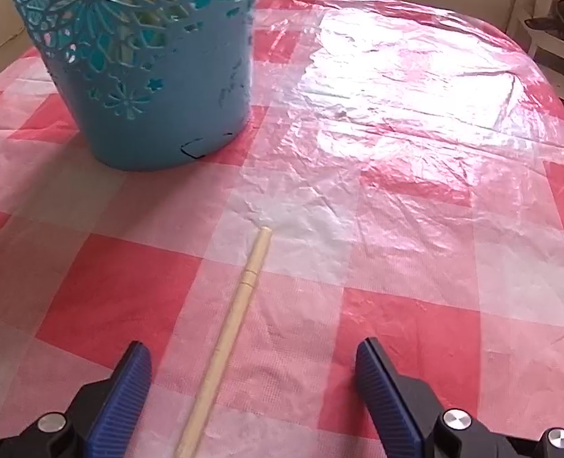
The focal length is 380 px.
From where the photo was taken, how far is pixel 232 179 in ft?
0.586

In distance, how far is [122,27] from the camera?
0.113m

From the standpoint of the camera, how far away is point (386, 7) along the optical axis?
0.317 m

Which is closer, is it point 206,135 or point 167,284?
point 167,284

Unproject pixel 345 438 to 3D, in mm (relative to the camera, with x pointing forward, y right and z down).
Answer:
(107, 21, 67)

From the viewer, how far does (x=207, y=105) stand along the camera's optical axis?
166 mm

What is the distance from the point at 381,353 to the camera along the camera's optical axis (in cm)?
10.4

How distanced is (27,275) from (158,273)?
0.216ft

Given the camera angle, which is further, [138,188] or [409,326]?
[138,188]

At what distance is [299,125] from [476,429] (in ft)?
0.567

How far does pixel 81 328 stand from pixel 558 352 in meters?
0.195

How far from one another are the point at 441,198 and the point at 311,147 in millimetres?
71

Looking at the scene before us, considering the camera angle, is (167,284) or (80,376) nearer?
(80,376)

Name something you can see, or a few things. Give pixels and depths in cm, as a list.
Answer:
- chopstick (212, 382): 11.8 cm

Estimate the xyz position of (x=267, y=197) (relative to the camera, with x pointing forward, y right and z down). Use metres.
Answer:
(0.171, -0.007, -0.014)

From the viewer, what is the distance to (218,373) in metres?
0.121

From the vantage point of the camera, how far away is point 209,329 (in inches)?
5.15

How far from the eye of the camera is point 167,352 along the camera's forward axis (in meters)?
0.125
